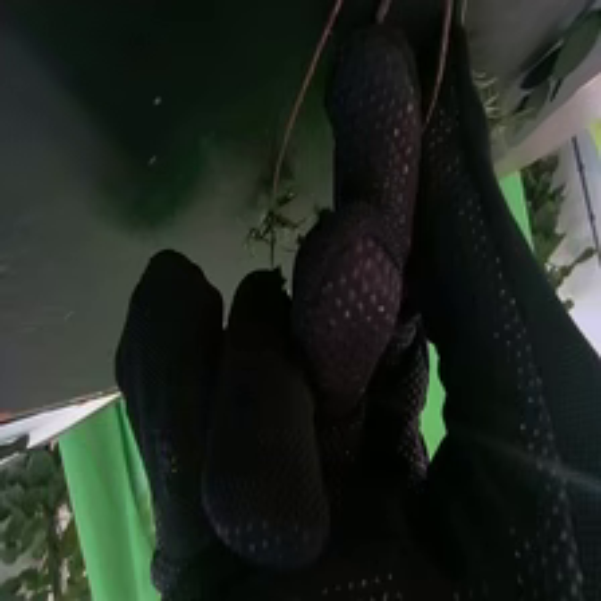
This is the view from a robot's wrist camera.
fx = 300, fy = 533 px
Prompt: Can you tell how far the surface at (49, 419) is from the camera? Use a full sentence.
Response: The surface at (49, 419) appears at a camera distance of 0.277m.

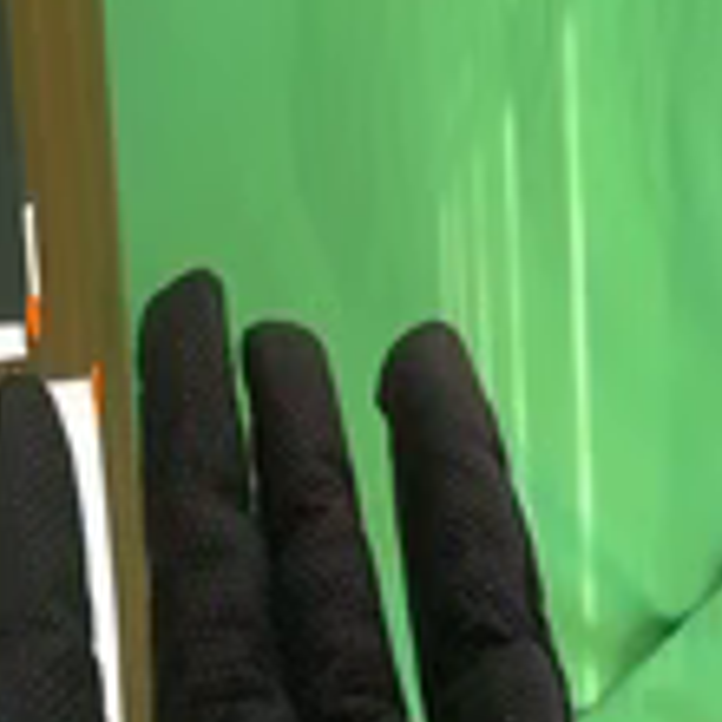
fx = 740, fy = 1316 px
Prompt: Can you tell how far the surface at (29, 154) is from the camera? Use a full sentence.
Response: The surface at (29, 154) appears at a camera distance of 0.357m.

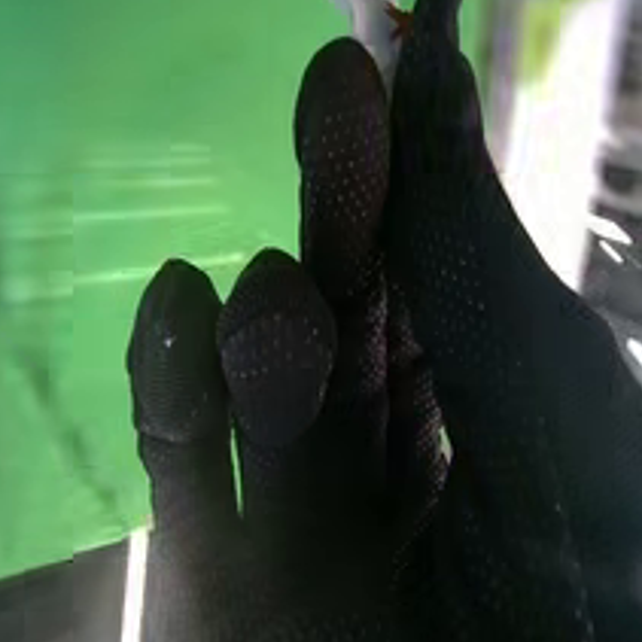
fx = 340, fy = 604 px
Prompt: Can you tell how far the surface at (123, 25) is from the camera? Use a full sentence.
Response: The surface at (123, 25) appears at a camera distance of 0.905m.

